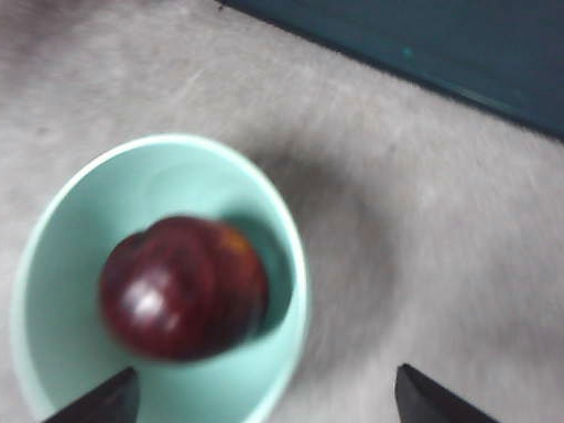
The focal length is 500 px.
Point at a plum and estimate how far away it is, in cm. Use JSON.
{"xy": [184, 285], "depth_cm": 16.7}
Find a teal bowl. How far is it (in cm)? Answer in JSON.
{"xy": [202, 408], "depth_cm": 19.5}
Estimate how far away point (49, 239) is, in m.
0.183
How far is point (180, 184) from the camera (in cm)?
19.1
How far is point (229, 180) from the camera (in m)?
0.182
